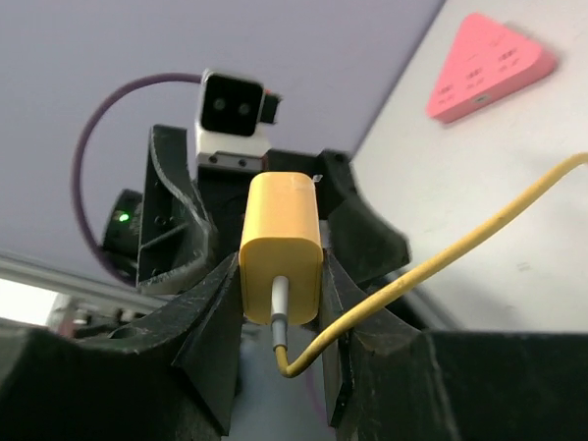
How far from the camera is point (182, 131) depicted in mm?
237

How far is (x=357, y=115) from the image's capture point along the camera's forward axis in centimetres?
67.6

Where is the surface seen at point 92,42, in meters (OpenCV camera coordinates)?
(-0.274, -0.242, 0.517)

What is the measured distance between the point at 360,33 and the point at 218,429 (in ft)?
2.103

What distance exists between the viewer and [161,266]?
8.26 inches

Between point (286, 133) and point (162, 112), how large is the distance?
0.201 meters

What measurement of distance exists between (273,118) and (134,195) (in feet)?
0.406

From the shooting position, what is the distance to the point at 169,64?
22.01 inches

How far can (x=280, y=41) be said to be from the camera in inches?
23.31

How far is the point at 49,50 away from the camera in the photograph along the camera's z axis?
50.5 cm

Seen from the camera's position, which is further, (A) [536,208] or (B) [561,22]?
(B) [561,22]

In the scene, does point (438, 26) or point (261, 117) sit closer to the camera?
point (261, 117)

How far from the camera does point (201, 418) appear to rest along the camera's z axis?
0.295 feet

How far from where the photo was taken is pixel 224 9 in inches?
21.71

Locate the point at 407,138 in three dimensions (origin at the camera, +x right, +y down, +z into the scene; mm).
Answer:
(174, -124, 585)

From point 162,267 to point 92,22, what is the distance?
460mm

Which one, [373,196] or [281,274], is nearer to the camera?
[281,274]

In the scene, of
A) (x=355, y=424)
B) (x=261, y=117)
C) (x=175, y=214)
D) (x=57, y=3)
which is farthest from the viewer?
(x=57, y=3)

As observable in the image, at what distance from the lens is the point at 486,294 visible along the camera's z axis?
15.10 inches

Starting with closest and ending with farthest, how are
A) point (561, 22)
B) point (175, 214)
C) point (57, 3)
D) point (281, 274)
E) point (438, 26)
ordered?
1. point (281, 274)
2. point (175, 214)
3. point (561, 22)
4. point (57, 3)
5. point (438, 26)

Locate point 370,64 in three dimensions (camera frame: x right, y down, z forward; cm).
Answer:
(12.9, -26.4, 64.5)

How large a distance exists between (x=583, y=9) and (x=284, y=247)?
0.470 metres

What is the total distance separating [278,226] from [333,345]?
47 millimetres
